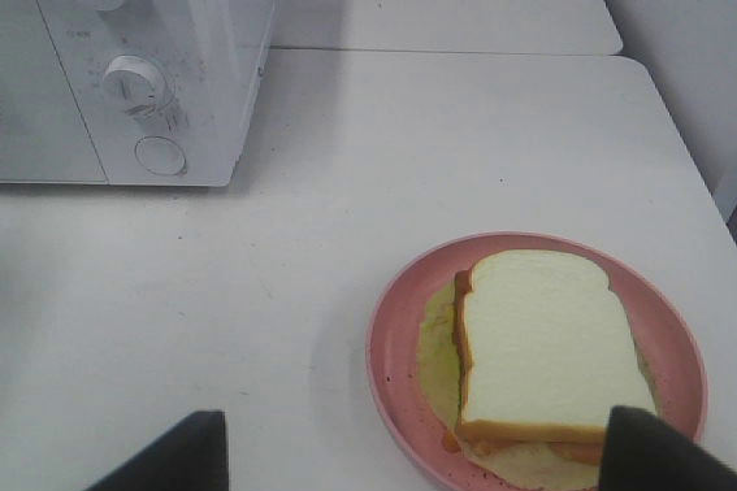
Is the sandwich near (540, 344) to the gripper's left or to its right? right
Measured only along the gripper's pointing direction, how far away from the fingertips is the sandwich near (540, 344), in meters? 0.239
In the direction the gripper is pointing, how far off is the plate near (404, 391), in meters? 0.256
